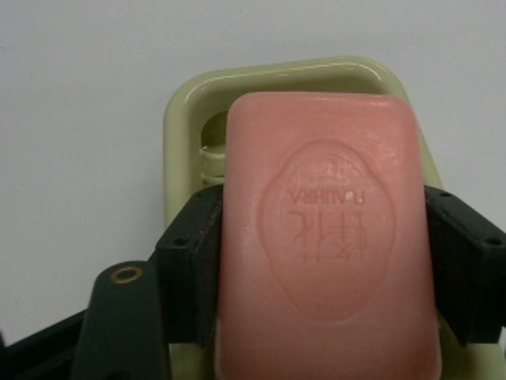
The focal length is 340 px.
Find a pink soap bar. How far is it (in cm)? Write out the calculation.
Position in the image: (328, 314)
Opposite edges: (223, 235), (426, 235)
Span in pixels = 426 - 223 = 203 px
Actual span ≈ 4.7 cm
Distance from the camera = focal length * actual span / span in pixels = 340 * 4.7 / 203 = 7.9 cm
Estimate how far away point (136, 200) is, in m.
0.138
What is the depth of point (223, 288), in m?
0.078
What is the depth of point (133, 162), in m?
0.144
